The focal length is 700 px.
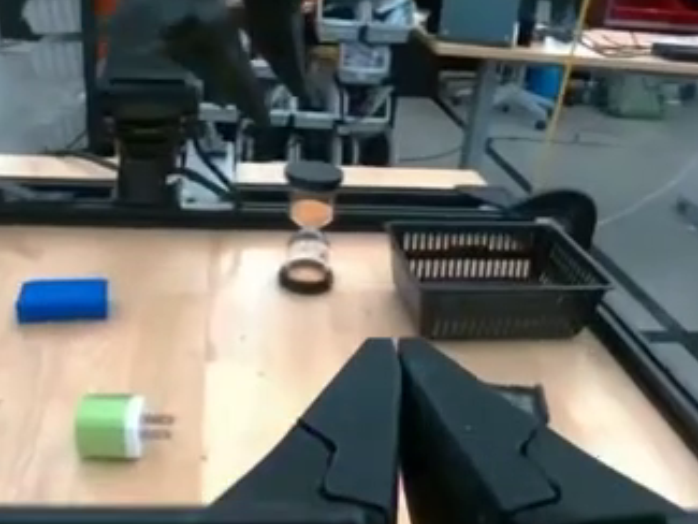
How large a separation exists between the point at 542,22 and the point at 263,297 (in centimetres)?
215.0

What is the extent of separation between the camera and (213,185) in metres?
0.681

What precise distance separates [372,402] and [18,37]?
16.224 feet

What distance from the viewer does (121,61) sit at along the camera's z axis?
1.907ft

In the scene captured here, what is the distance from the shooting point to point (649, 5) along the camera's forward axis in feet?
15.011

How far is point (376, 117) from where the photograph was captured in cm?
234.1

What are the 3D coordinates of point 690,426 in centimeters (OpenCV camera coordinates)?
(21.7, 10.4, 45.0)

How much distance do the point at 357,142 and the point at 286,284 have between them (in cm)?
183.5

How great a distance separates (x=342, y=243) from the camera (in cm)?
65.9

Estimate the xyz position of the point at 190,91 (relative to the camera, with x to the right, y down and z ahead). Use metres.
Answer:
(-0.140, -0.150, 0.603)

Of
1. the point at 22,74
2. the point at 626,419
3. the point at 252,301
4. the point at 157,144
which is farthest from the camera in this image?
the point at 22,74

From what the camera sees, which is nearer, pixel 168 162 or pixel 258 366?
pixel 258 366

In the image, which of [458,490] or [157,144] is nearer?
[458,490]

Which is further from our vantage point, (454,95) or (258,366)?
(454,95)

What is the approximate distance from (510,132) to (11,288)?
3.594 metres

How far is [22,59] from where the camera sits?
409.3 centimetres

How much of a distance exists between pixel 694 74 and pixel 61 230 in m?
2.226

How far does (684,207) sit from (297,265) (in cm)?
304.2

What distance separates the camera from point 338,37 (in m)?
2.167

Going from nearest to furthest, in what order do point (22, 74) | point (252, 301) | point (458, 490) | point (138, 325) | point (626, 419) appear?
point (458, 490)
point (626, 419)
point (138, 325)
point (252, 301)
point (22, 74)

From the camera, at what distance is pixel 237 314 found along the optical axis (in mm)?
535

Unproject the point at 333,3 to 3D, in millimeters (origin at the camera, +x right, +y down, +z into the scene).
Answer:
(-48, -798, 2129)

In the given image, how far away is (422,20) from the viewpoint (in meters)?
2.278
